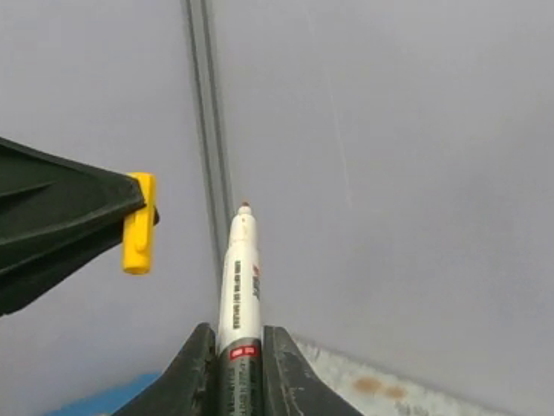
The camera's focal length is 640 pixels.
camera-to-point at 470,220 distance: 732 mm
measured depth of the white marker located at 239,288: 165 mm
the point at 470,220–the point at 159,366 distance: 506 mm
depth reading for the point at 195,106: 943 mm
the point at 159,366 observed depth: 954 mm
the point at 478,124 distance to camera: 693 mm
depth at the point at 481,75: 677 mm
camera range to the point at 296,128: 861 mm
